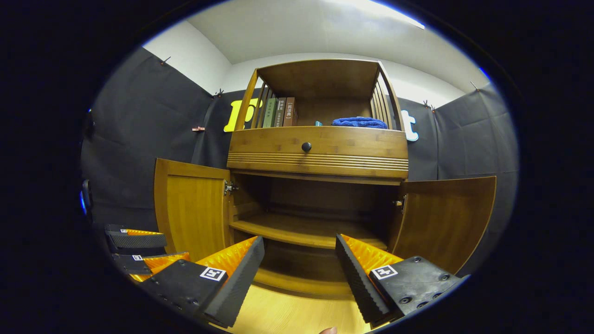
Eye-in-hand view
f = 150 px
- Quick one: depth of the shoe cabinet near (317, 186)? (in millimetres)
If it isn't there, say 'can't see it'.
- 766 mm
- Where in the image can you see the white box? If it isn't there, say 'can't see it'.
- can't see it
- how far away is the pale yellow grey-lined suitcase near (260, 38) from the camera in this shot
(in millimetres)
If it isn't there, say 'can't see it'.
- can't see it
